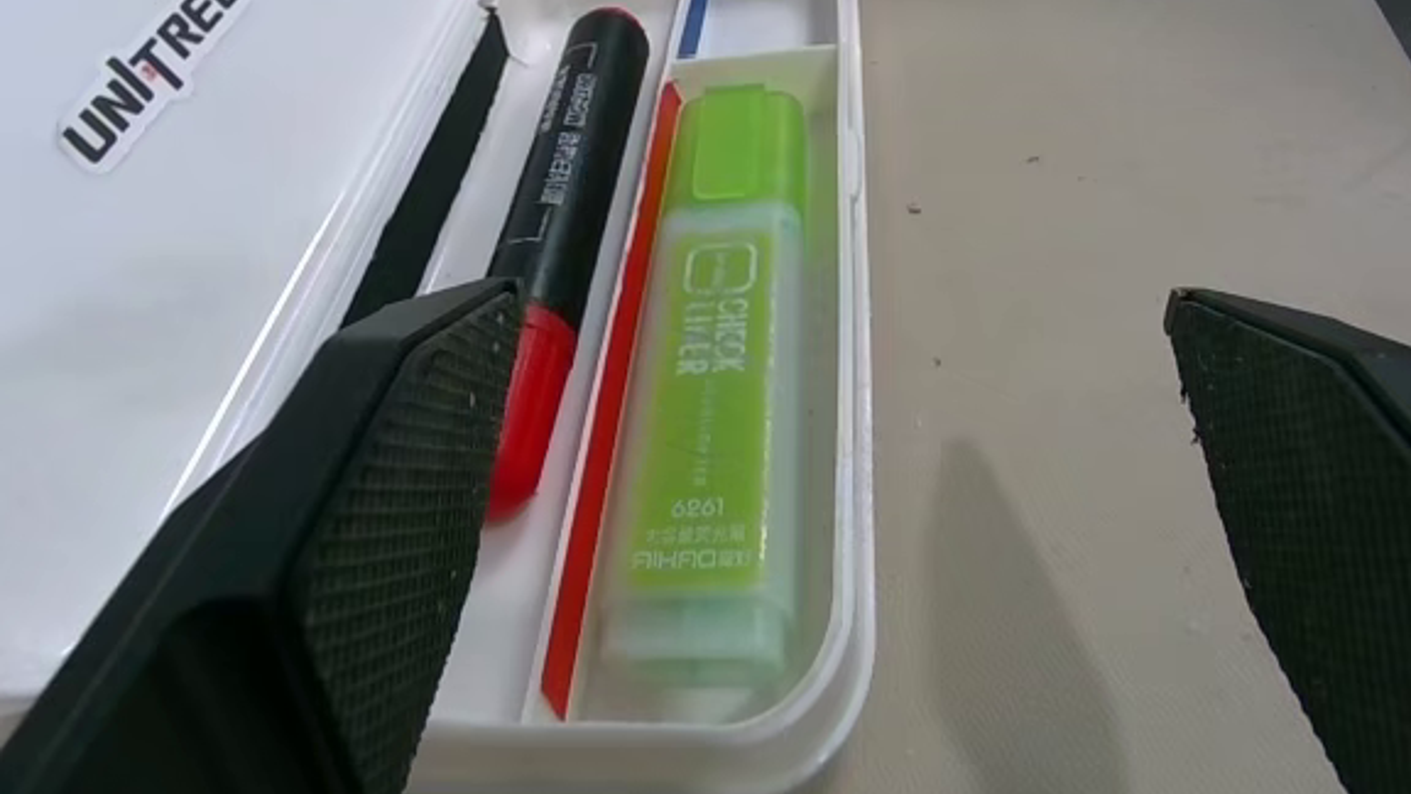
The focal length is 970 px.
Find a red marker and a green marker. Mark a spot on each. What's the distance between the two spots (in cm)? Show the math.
Red marker: at (552, 234), depth ≈ 16.3 cm
Green marker: at (704, 569), depth ≈ 11.9 cm
Difference in the image plane ≈ 5.2 cm
Depth difference = 16.3 - 11.9 = 4.4 cm
Straight-line distance = √(difference in the image plane² + depth difference²) = √(5.2² + 4.4²) = 6.8 cm
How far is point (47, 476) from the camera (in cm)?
12.6
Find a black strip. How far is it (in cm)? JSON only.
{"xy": [410, 234], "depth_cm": 18.0}
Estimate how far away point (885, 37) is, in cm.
21.6
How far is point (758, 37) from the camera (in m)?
0.22
